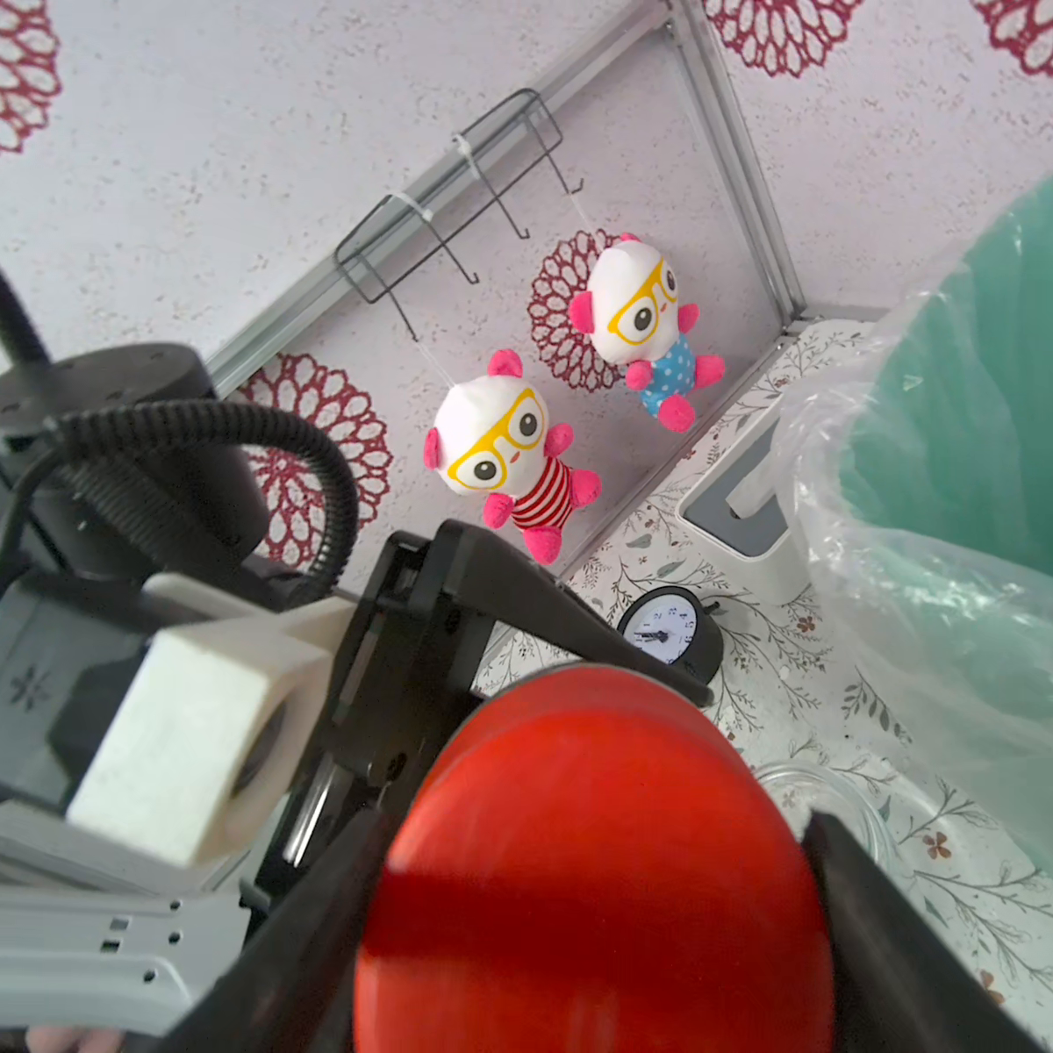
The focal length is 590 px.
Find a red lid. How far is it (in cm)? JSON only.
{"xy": [597, 908], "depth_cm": 7.5}
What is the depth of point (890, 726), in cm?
39.5
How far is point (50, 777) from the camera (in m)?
0.09
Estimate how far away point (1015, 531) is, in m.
0.27
